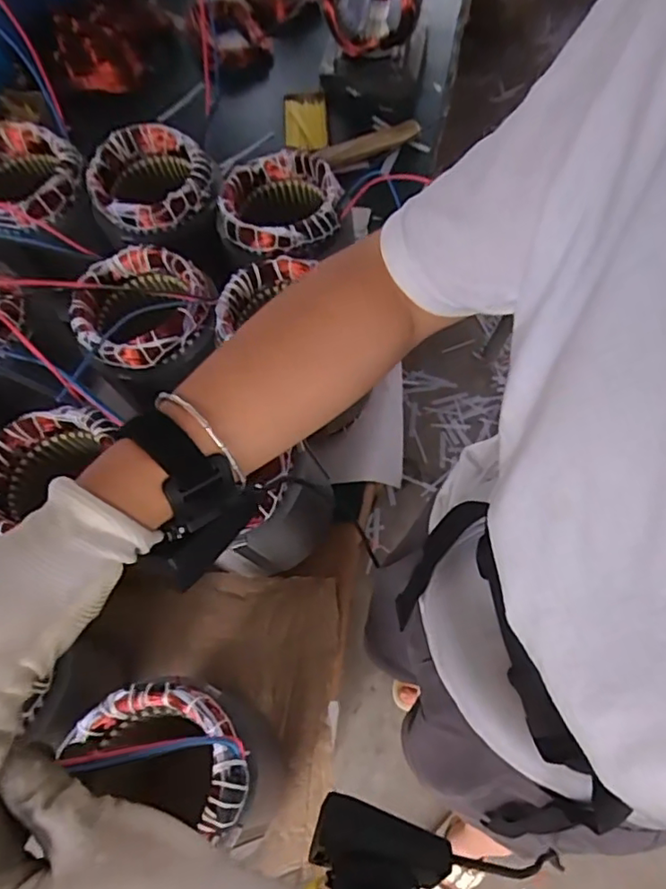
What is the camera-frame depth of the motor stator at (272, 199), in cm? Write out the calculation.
Opposite edges: (217, 205), (342, 206)
True size across the line of sight ~ 14.7 cm
Apparent size = sqrt((342 - 217)**2 + (206 - 205)**2) = 125 px
Focal length ~ 580 px
Depth = focal length * true size / apparent size = 580 * 14.7 / 125 = 68.2 cm
